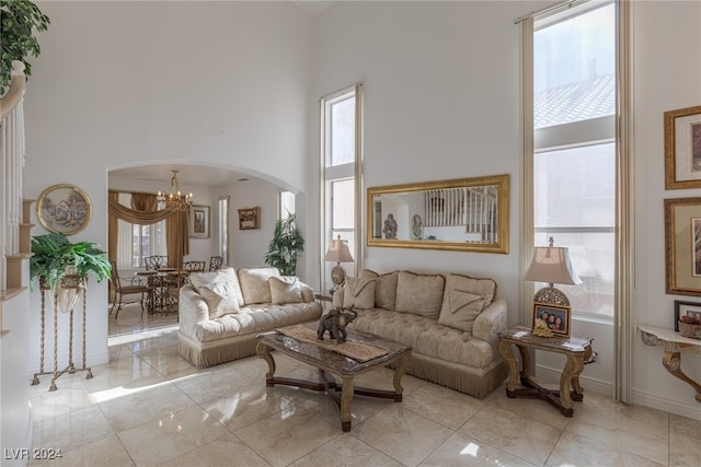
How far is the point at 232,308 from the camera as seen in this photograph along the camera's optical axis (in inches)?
168

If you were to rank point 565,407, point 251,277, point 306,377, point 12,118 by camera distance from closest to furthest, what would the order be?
1. point 12,118
2. point 565,407
3. point 306,377
4. point 251,277

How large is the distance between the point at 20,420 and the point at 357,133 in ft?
15.4

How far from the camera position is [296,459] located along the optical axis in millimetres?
2283

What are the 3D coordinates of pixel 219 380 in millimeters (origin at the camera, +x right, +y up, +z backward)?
(-1328, -1489, -3514)

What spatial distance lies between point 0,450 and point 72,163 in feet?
10.5

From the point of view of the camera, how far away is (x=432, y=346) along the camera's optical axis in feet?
11.2

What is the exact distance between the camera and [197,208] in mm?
9648

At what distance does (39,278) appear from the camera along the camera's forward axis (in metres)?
3.48

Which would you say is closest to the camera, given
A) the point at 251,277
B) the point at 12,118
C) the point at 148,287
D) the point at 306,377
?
the point at 12,118

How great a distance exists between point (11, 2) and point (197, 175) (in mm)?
5350

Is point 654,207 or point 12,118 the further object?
point 654,207

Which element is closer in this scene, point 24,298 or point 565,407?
point 24,298

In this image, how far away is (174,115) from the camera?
4.62 m

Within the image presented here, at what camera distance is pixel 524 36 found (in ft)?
12.1

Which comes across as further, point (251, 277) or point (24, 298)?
point (251, 277)

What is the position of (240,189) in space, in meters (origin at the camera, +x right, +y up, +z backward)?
(-2.87, 1.14, -9.02)

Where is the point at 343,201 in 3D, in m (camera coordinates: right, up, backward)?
(-0.12, 0.53, -5.77)

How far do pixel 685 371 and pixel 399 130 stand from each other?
3874 millimetres

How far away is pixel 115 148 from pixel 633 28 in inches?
217

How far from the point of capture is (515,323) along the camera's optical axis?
3.73 m

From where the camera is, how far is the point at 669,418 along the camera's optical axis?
2.82 meters

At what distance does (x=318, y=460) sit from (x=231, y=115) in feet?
15.2
